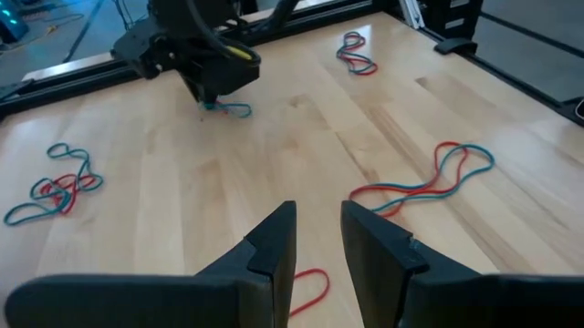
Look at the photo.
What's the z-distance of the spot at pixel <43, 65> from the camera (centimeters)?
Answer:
278.3 centimeters
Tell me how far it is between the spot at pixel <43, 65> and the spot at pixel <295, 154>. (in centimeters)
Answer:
355.1 centimeters
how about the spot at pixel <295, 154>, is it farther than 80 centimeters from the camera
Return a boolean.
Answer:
false
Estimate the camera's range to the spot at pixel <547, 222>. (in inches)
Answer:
9.3 inches
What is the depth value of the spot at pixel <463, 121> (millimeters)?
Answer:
334 millimeters
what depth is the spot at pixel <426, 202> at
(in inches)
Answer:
10.5 inches
